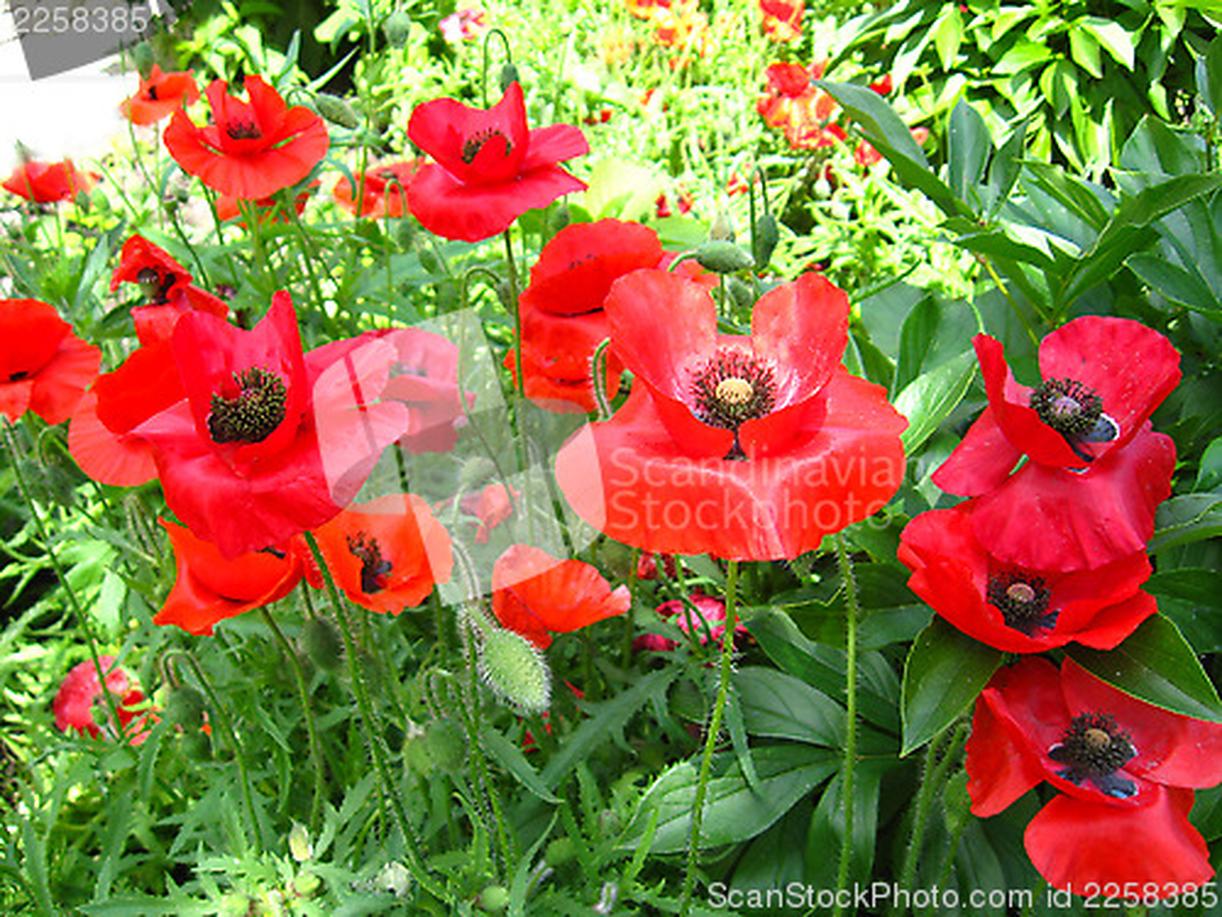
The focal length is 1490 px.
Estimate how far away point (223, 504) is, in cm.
31.7
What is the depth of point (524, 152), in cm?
45.0
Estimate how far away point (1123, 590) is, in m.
0.37
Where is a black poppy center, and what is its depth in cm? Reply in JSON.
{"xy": [1096, 754], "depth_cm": 37.4}
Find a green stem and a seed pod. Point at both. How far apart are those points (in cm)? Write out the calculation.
Green stem: pixel (375, 727), depth ≈ 37.2 cm
Seed pod: pixel (514, 671), depth ≈ 35.6 cm
Gap in the image plane ≈ 3.9 cm
Depth gap = 37.2 - 35.6 = 1.6 cm
Distance = √(gap in the image plane² + depth gap²) = √(3.9² + 1.6²) = 4.2 cm
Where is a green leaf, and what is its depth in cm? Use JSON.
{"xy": [729, 798], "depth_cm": 44.4}
